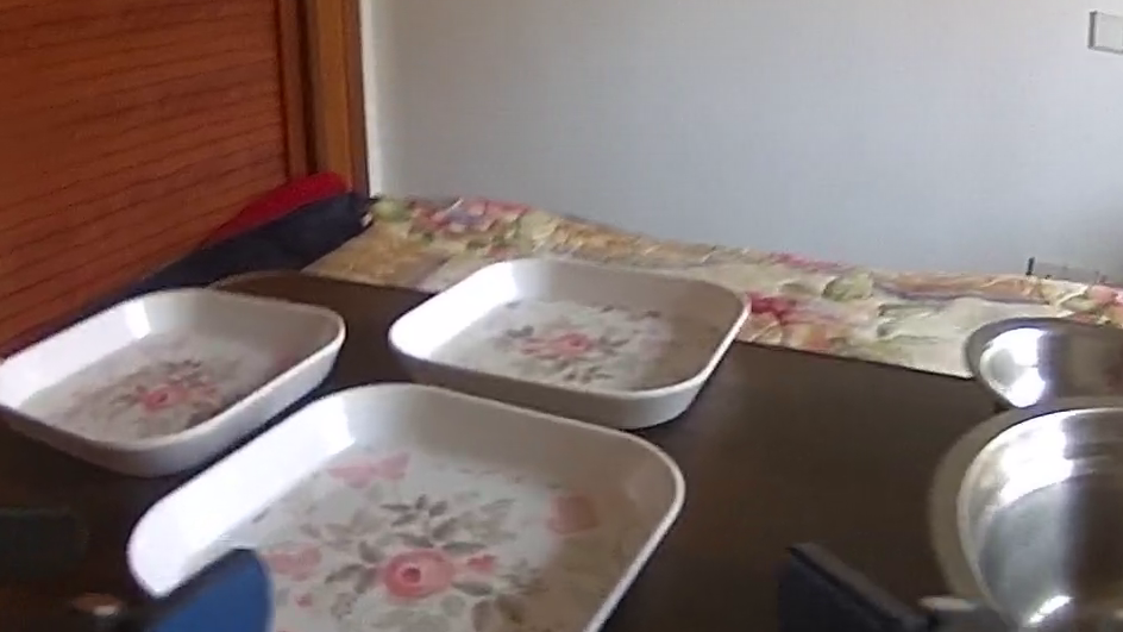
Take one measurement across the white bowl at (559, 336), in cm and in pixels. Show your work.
Real size ≈ 15.0 cm
Edge pixels: (411, 311), (718, 364)
Apparent size = √((718 - 411)² + (364 - 311)²) = 312 px
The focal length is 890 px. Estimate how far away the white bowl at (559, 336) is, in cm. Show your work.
Distance = focal length · real size / apparent size = 890 · 15.0 / 312 = 42.8 cm
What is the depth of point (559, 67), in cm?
217.0
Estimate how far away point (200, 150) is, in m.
1.172
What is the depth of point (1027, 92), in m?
1.727
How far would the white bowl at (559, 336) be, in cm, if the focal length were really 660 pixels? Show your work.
Distance = focal length · real size / apparent size = 660 · 15.0 / 312 = 31.7 cm
